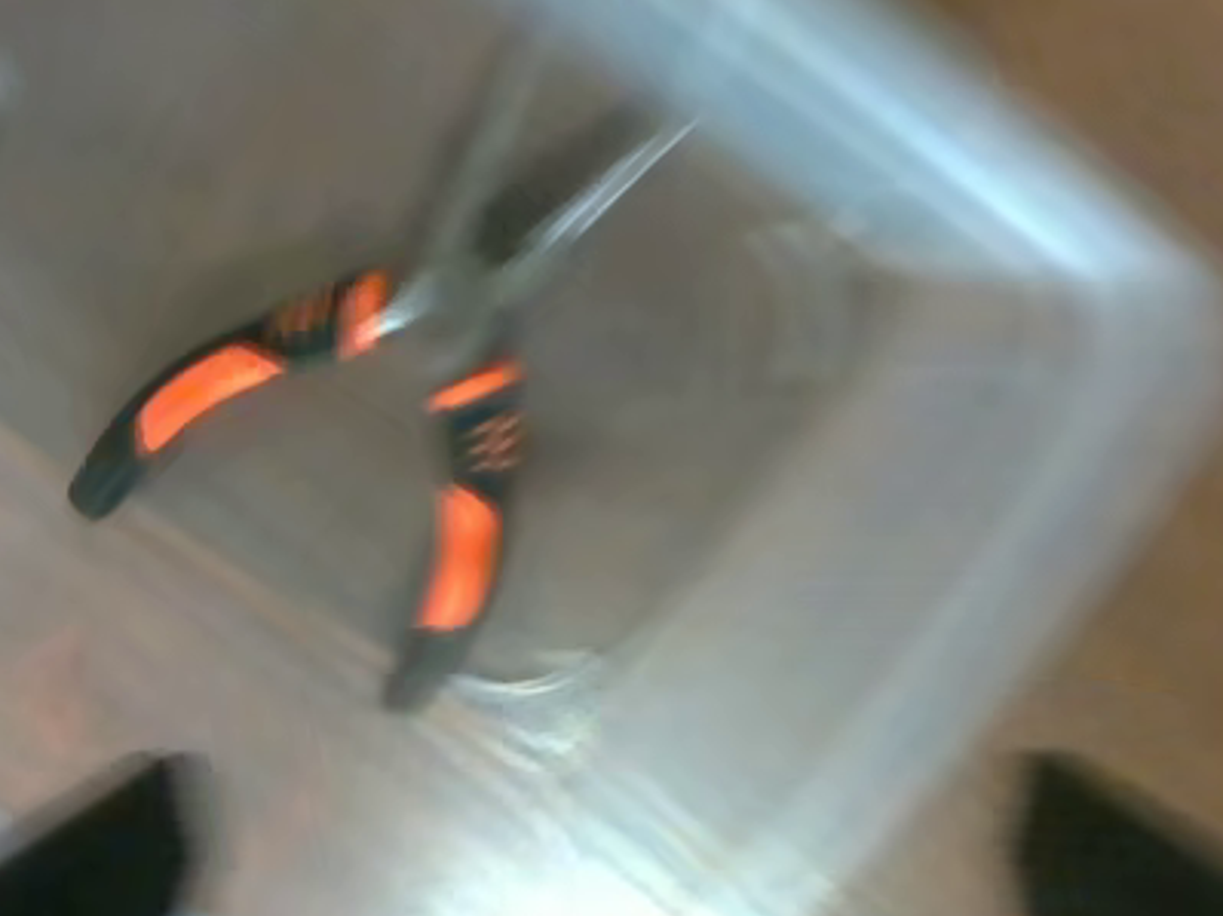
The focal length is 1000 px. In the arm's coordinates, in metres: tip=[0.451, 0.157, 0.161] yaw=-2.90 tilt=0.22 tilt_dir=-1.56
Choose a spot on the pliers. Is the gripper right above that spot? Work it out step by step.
Pliers: pixel (501, 228)
Going straight down, the gripper lands at: (562, 442)
Error right in the picture ~ -0.015 m
Error up in the picture ~ 0.053 m
Picture right, in the arm's axes = (cos(yaw), sin(yaw)) = (cos(-2.90), sin(-2.90)) = (-0.971, -0.239)
Picture up, in the arm's axes = (-sin(yaw), cos(yaw)) = (0.239, -0.971)
Move = error right * picture right + error up * picture up = -0.015 * (-0.971, -0.239) + 0.053 * (0.239, -0.971) = (0.027, -0.048) m
New position = tip + move = (0.451, 0.157) + (0.027, -0.048) = (0.478, 0.109) m
Length of the move = sqrt(0.027**2 + (-0.048)**2) = 0.055 m
Lined up (within 0.02 m)? 0.055 >= 0.02, so no
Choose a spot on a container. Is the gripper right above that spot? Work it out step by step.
Container: pixel (32, 124)
Going straight down, the gripper lands at: (562, 442)
Error right in the picture ~ -0.125 m
Error up in the picture ~ 0.077 m
Picture right, in the arm's axes = (cos(yaw), sin(yaw)) = (cos(-2.90), sin(-2.90)) = (-0.971, -0.239)
Picture up, in the arm's axes = (-sin(yaw), cos(yaw)) = (0.239, -0.971)
Move = error right * picture right + error up * picture up = -0.125 * (-0.971, -0.239) + 0.077 * (0.239, -0.971) = (0.140, -0.045) m
New position = tip + move = (0.451, 0.157) + (0.140, -0.045) = (0.591, 0.112) m
Length of the move = sqrt(0.140**2 + (-0.045)**2) = 0.147 m
Lined up (within 0.02 m)? 0.147 >= 0.02, so no
